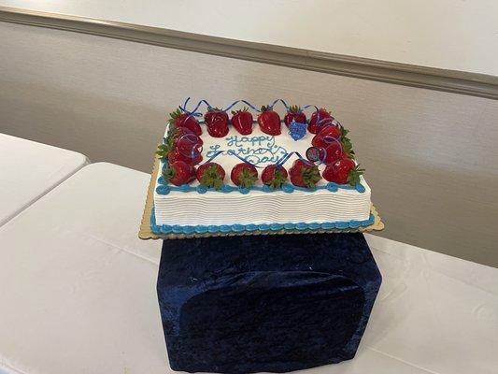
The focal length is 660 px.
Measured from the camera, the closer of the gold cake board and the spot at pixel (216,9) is the gold cake board.
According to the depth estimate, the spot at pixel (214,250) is 97.9 centimeters from the camera.
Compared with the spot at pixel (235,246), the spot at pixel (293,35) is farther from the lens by 43.1 centimeters.
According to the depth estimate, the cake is 98.1 centimeters from the camera.
